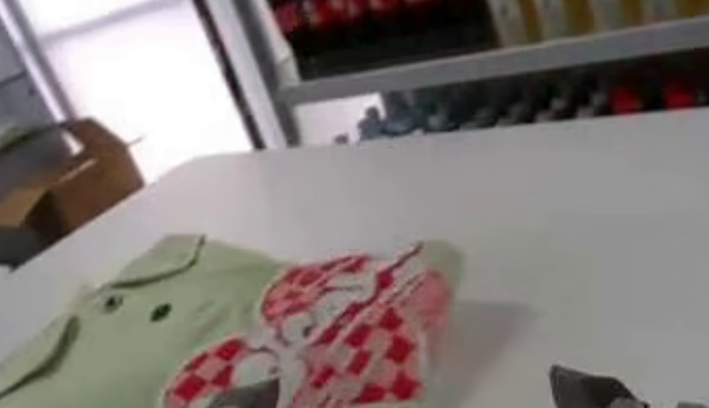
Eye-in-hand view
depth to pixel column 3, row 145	2568 mm.
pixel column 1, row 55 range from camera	2762 mm.
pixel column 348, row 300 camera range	336 mm.
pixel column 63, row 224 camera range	2349 mm.
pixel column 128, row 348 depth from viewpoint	386 mm.
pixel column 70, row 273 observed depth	607 mm.
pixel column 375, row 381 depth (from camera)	297 mm.
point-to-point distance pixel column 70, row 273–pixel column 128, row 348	252 mm.
